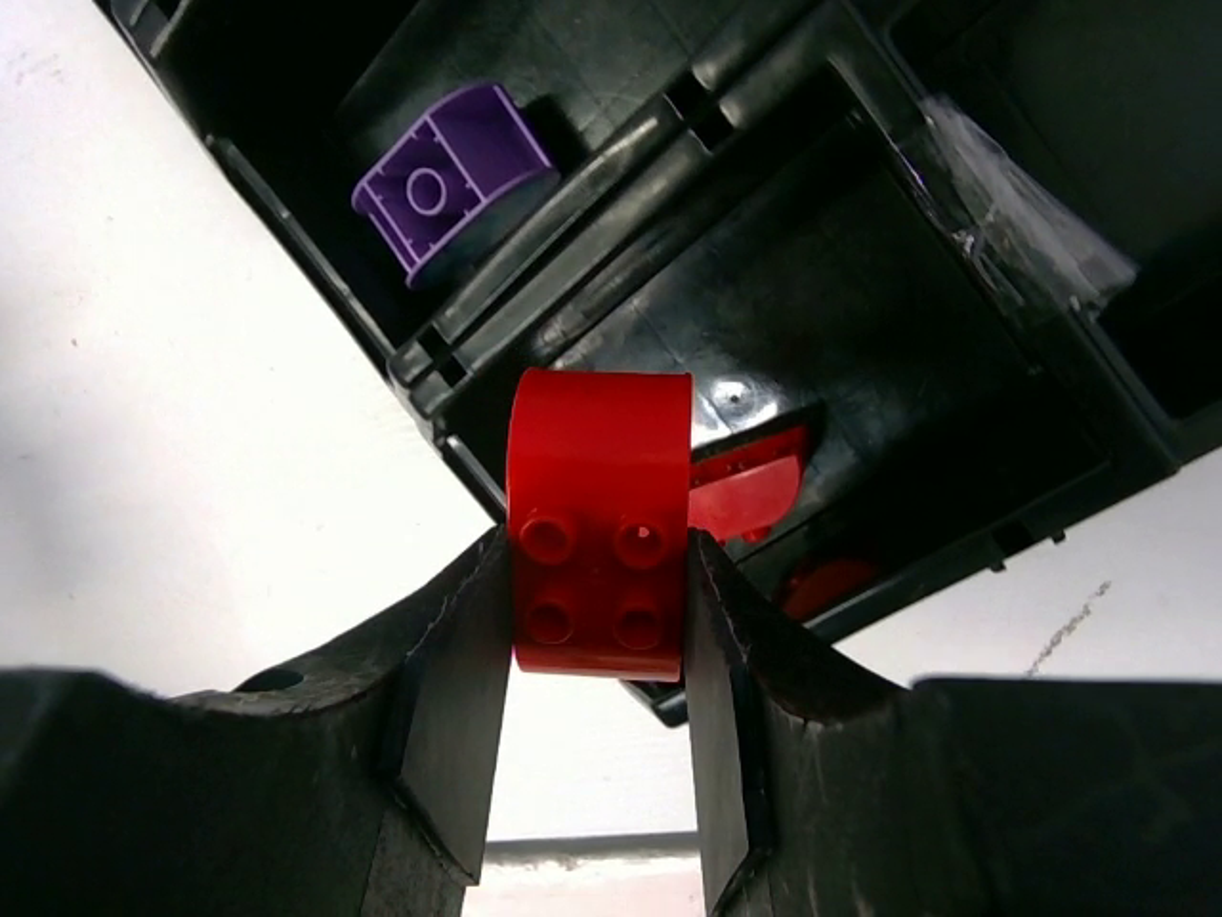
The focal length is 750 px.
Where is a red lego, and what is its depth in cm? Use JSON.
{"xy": [600, 440], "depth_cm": 13.3}
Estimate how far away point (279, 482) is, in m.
0.328
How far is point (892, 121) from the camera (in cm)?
14.9
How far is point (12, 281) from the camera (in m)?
0.341
